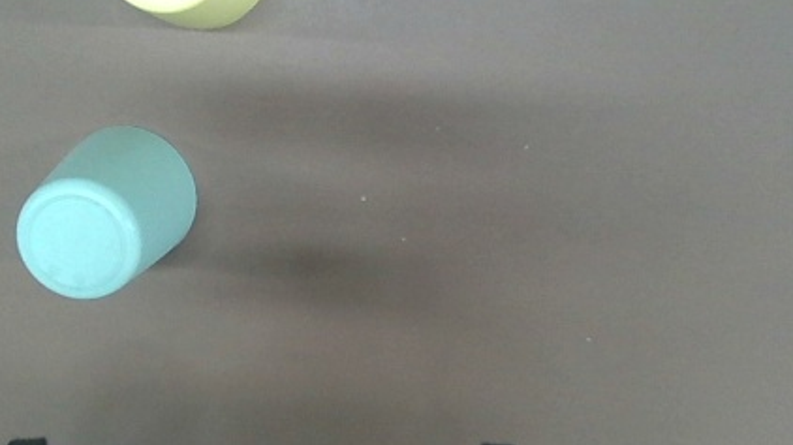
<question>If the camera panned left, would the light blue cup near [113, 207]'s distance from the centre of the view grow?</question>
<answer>No.</answer>
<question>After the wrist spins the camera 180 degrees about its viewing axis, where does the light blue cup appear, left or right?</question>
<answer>Right.</answer>
